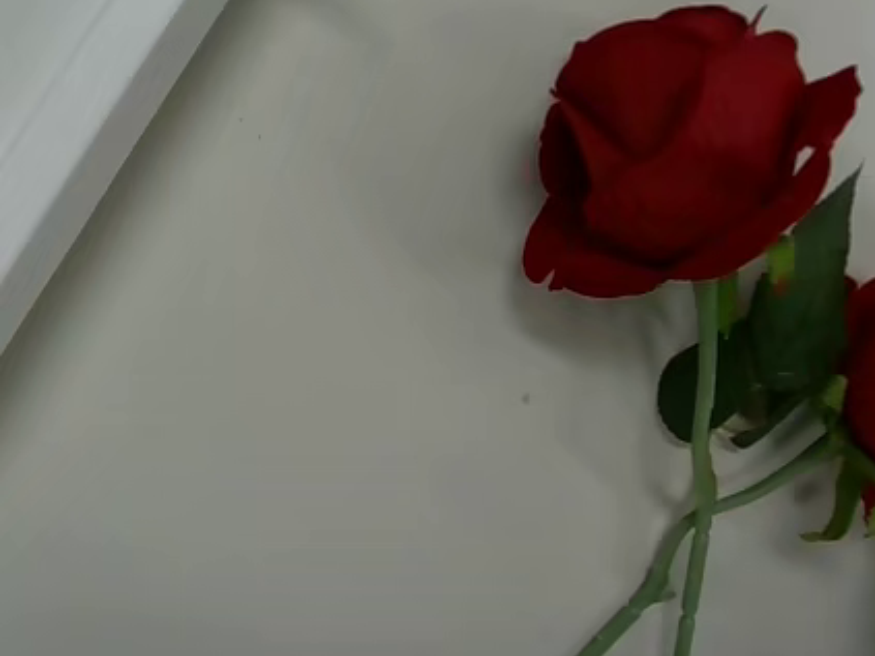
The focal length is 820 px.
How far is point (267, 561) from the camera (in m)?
0.232
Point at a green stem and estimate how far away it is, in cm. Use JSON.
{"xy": [656, 582], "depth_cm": 27.2}
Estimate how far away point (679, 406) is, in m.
0.264
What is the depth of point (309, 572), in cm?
23.6
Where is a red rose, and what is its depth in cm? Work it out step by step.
Position in the image: (677, 145)
Opposite edges: (629, 295), (736, 15)
Size in the image = sqrt((736 - 629)^2 + (295 - 15)^2) = 300 px
True size ≈ 7.5 cm
Depth = focal length * true size / size in the image = 820 * 7.5 / 300 = 20.5 cm
